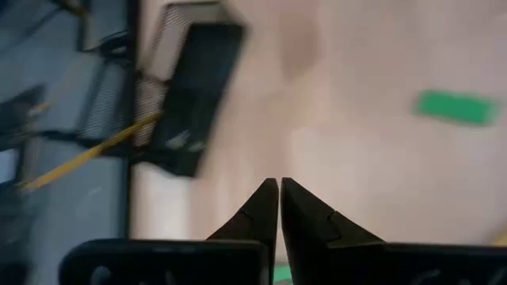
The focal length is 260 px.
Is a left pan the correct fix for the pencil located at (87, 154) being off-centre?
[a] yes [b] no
[a] yes

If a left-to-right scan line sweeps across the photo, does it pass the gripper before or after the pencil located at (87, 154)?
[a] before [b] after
[b] after

